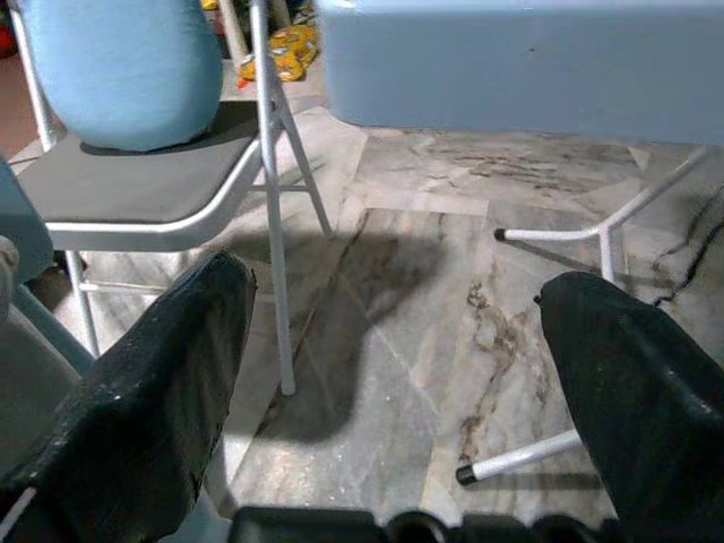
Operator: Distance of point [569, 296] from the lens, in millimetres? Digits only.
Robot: 92
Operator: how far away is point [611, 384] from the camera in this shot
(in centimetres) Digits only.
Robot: 7.6
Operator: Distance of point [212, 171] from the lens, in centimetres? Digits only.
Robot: 65.8
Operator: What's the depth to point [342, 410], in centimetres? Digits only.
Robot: 83.3
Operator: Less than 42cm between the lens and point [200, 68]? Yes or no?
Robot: No.
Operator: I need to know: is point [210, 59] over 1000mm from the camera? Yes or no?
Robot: No.
